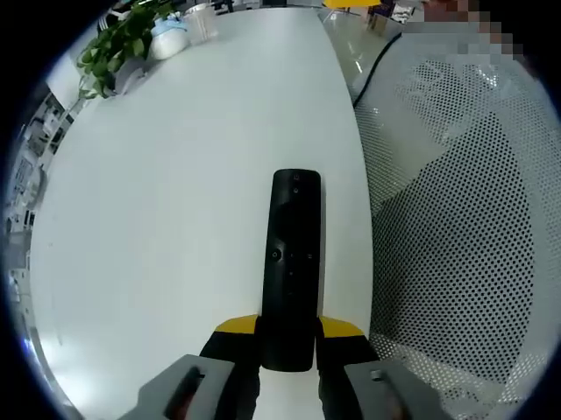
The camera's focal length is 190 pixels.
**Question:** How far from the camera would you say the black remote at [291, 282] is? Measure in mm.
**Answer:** 110 mm

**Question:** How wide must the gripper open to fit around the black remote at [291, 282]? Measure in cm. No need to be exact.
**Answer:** 3 cm

